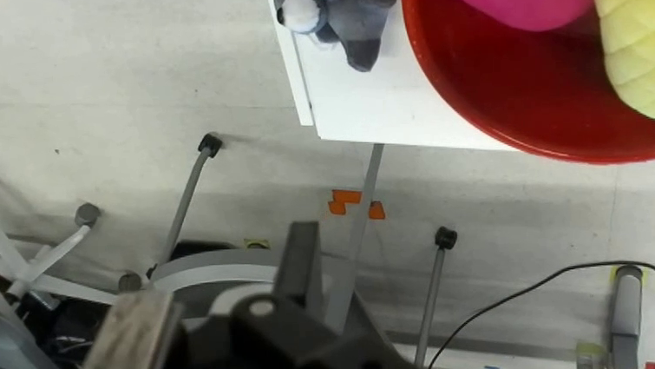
> Which has the lower depth value, the grey plush toy at (356,15) or pixel (88,90)? Tell me briefly.
The grey plush toy at (356,15), I think.
> Give me the difference in range between pixel (60,249) and pixel (205,267), the first being farther. No need to be exact. Answer in a sentence.
It's 2ft farther away.
> What's the z-distance of pixel (347,213) from the camera? No need to be exact. Tell me briefly.
Roughly 6ft.
> How far into the scene is pixel (518,221), counting from the camera? No need to be exact. Answer in a sentence.
The depth is 5ft.
> Length of the straight line joining pixel (518,221) and the grey plush toy at (356,15)? No need to be exact. Tell me briefly.
Looks like 4ft.
> Can you tell me which is farther away, pixel (324,360) or pixel (171,61)? Answer in a sentence.
Pixel (171,61) is the more distant one.
